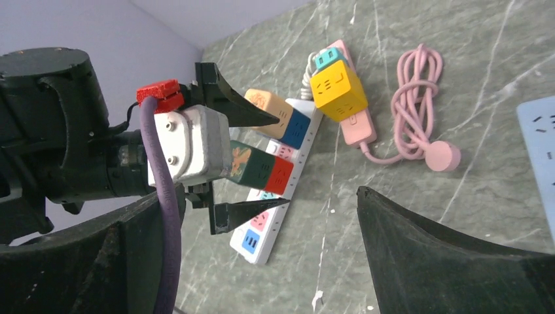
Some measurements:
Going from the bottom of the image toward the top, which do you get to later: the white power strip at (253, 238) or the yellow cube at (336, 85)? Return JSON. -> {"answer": "the yellow cube"}
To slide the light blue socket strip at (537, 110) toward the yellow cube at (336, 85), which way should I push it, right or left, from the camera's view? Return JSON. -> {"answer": "left"}
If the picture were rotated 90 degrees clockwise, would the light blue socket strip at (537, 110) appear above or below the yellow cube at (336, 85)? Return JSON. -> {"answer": "below"}
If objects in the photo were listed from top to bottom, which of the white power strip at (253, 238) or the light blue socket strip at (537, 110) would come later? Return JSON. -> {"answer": "the white power strip"}
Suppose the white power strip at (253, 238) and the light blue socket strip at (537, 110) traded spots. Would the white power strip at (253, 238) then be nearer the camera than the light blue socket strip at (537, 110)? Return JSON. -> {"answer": "yes"}
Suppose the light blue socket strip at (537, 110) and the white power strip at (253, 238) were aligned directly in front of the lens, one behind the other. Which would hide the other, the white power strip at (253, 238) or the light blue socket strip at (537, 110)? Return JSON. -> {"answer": "the light blue socket strip"}
